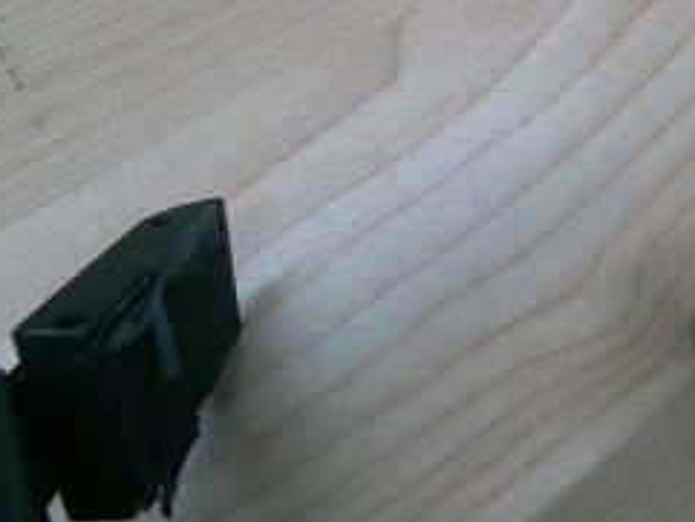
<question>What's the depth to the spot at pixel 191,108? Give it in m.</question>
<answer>0.125 m.</answer>
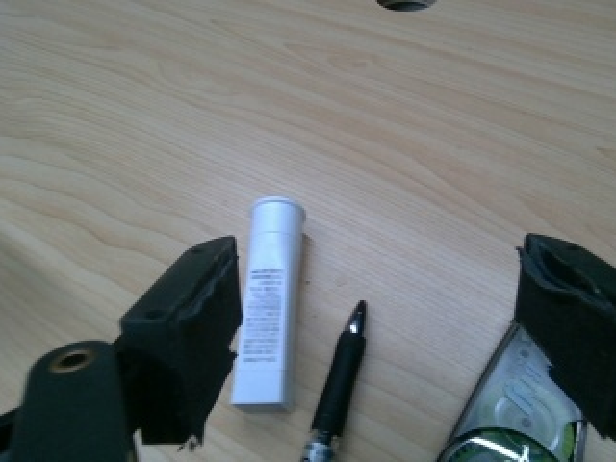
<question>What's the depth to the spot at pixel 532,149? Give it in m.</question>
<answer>0.224 m.</answer>
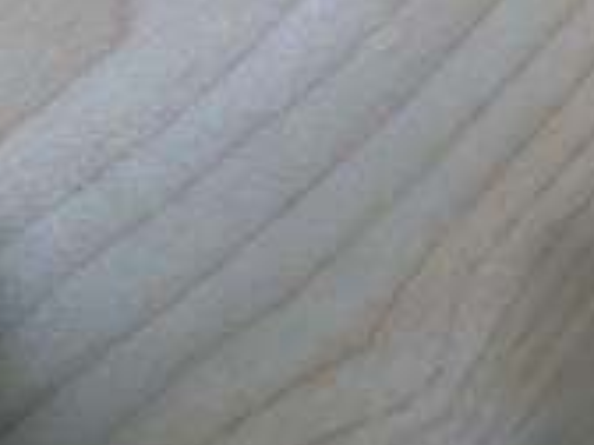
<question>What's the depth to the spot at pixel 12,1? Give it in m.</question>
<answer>0.109 m.</answer>
